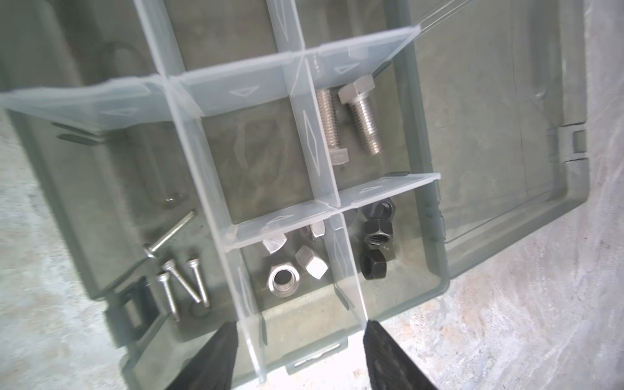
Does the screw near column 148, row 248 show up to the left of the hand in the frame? Yes.
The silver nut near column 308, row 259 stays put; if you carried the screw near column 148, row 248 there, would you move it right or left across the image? Right.
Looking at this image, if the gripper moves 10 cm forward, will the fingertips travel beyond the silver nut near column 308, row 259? Yes.
